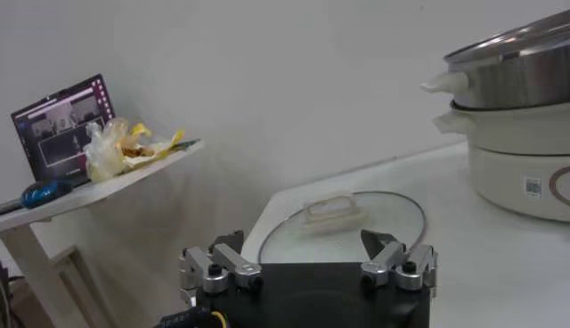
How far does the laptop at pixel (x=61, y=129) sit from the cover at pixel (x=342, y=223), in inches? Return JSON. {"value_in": 34.4}
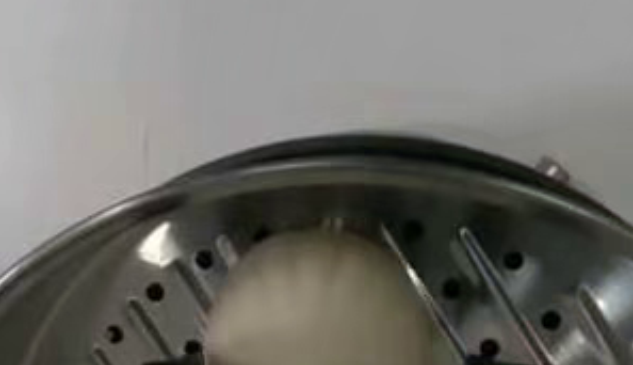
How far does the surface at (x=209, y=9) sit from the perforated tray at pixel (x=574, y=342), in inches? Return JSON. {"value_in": 10.0}
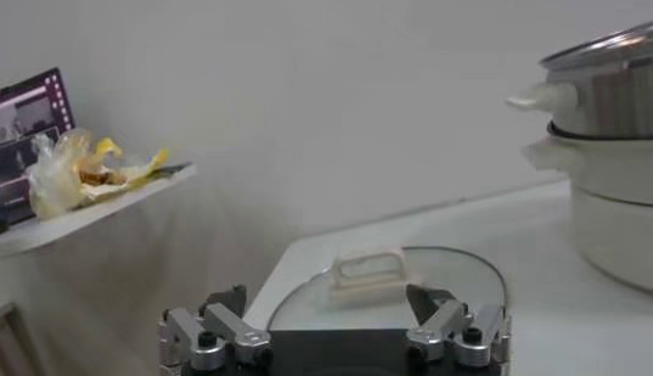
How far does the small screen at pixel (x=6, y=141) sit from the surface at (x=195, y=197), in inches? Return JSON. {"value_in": 16.5}
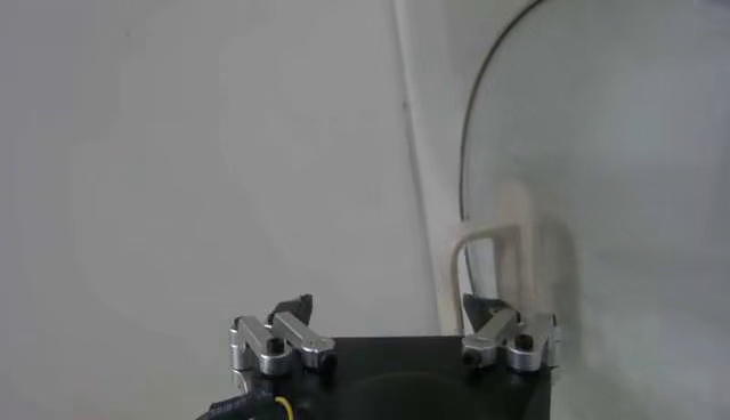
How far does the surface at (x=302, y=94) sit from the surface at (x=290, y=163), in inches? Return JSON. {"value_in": 3.5}
